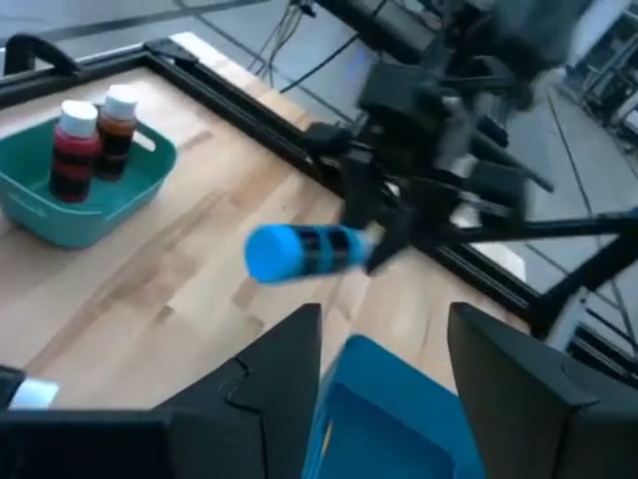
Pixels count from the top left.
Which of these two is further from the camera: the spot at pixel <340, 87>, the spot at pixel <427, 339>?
the spot at pixel <340, 87>
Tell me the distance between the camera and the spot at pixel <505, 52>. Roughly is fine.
11 inches
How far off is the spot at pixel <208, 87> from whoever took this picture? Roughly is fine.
27 inches
